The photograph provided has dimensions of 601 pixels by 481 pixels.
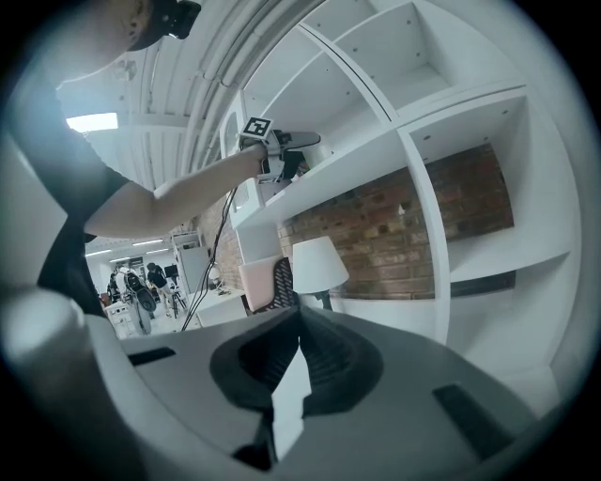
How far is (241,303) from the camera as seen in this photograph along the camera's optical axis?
1379 mm

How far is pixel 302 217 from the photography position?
29.27 inches

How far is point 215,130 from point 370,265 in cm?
185.6

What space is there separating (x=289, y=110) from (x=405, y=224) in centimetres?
56.6

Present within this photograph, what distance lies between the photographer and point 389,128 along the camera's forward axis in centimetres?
17.8

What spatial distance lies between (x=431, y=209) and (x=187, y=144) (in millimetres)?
2042

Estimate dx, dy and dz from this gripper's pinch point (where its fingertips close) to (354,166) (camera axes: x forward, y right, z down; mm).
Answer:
(196, 134, -224)

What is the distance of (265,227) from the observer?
75.1cm

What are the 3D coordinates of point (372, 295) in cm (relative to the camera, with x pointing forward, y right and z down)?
(54.3, 30.5, 23.9)

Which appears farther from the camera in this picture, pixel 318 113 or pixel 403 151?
pixel 318 113

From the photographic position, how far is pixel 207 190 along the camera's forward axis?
10.44 inches

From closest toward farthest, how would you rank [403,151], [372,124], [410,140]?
1. [410,140]
2. [403,151]
3. [372,124]

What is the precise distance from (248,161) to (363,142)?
0.795 ft

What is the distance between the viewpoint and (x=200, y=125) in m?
1.049

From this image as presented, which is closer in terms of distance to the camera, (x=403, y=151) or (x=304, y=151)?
(x=403, y=151)

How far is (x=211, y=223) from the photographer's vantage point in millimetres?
2053

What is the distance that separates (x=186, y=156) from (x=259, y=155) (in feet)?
6.124

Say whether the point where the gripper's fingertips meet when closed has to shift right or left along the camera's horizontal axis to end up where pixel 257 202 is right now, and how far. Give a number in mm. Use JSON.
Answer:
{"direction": "left", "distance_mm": 131}

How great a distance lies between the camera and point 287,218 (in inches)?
29.30

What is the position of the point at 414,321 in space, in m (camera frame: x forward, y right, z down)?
(0.348, 0.369, 0.268)

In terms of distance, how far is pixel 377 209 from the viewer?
48.8 cm

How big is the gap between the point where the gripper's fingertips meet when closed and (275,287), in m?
0.573

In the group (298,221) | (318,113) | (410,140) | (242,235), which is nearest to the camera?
(410,140)

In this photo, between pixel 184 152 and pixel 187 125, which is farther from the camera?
pixel 184 152

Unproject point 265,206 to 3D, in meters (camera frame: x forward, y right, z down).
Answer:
(0.448, -0.115, -0.107)

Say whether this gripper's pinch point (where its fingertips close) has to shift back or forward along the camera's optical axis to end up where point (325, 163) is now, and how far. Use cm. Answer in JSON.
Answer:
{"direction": "forward", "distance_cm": 16.9}

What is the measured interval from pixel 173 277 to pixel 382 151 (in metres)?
4.891
